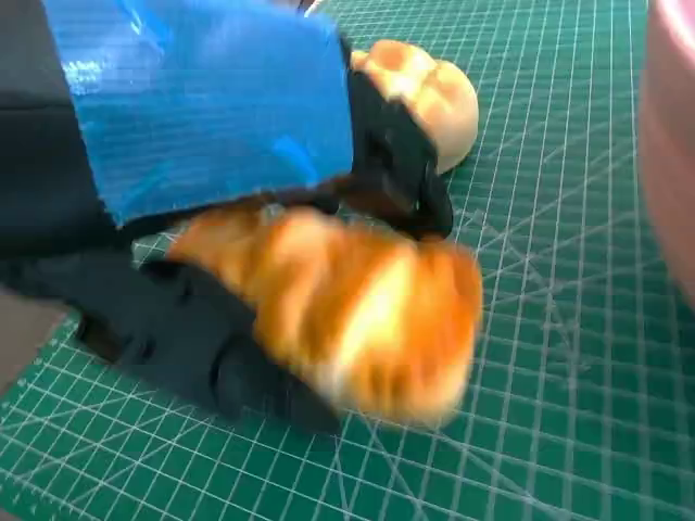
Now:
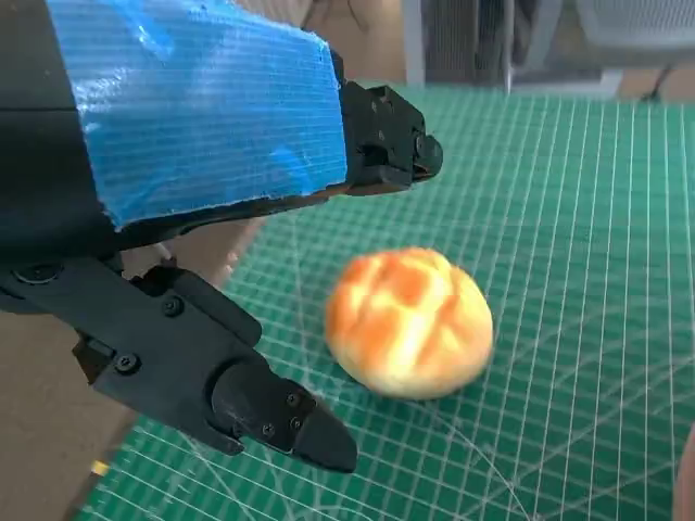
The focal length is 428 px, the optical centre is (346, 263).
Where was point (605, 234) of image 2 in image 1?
[589, 51]
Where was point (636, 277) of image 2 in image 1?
[622, 76]
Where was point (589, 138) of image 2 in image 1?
out of view
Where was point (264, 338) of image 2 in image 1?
hidden
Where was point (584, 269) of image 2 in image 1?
[569, 77]
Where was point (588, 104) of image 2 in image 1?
out of view
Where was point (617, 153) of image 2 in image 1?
out of view
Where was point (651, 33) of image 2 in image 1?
out of view
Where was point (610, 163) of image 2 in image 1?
[593, 1]
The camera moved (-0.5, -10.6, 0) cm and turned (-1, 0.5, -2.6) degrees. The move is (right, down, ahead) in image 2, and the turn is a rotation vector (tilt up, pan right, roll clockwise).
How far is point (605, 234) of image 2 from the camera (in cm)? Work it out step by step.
In image 1: (589, 51)
Lens distortion: small
Without the rotation = (589, 51) rotated by (1, -0.5, 2.6) degrees = (596, 54)
Parallax in y = 54 - 234 = -180 px
Pixels from centre = 54 - 263 = -209 px
Depth = (focal length * move down - pixels from centre * move ahead) / parallax = (428 * (-10.6) - (-209) * 0) / (-180) = (-4536.8 - 0) / (-180) = -4536.8 / (-180) = 25.2 cm
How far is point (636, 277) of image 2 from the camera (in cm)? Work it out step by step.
In image 1: (622, 76)
Lens distortion: small
Without the rotation = (622, 76) rotated by (1, -0.5, 2.6) degrees = (627, 81)
Parallax in y = 81 - 277 = -196 px
Pixels from centre = 81 - 263 = -182 px
Depth = (focal length * move down - pixels from centre * move ahead) / parallax = (428 * (-10.6) - (-182) * 0) / (-196) = (-4536.8 - 0) / (-196) = -4536.8 / (-196) = 23.1 cm
